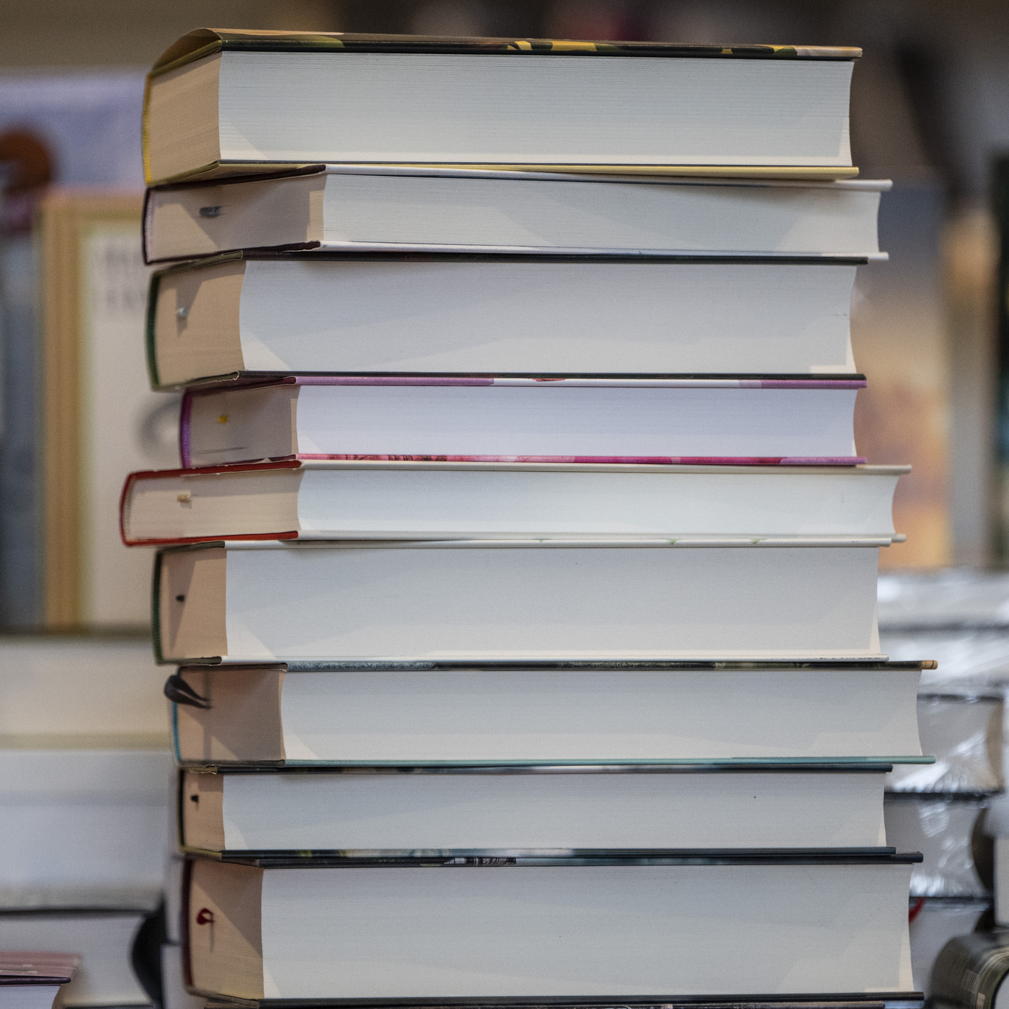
[request] Where along the depth axis is the book near column 507, row 502, counting from the camera in cm? Digits only.
[reply] 38.3
[request] Where along the depth axis is the top book of stack near column 496, row 104, counting from the camera in cm? Digits only.
[reply] 38.1
[request] In three-dimensional space, how far apart are the top book of stack near column 496, row 104 and the book near column 507, row 502 in cm? Digits only.
[reply] 9.1
[request] Which object lies further away from the lens, the spot at pixel column 496, row 140 or the spot at pixel column 976, row 543?
[reply] spot at pixel column 976, row 543
[request] Between the spot at pixel column 831, row 673 and the spot at pixel column 688, row 806, what's the distance in cm? Digits only.
[reply] 4.4
[request] So how far away from us is the spot at pixel column 688, row 806 in this picture in cm? Digits only.
[reply] 38.2
[request] Please tell me the depth of the spot at pixel column 831, row 673 as seen from the camera. Answer in cm. Digits only.
[reply] 38.4
